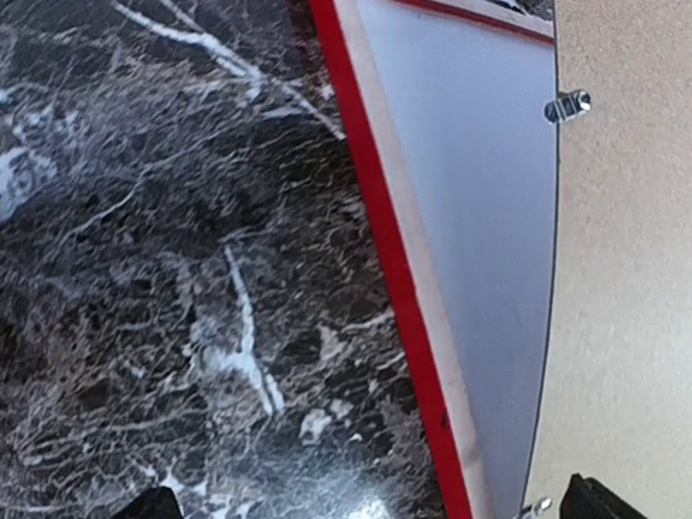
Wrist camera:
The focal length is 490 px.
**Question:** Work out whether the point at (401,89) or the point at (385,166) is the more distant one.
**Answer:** The point at (401,89) is further away.

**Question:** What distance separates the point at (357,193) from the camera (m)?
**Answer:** The camera is 0.236m from the point at (357,193).

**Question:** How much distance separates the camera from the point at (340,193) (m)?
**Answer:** Close to 0.230m.

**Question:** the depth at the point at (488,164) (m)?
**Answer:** Close to 0.289m.

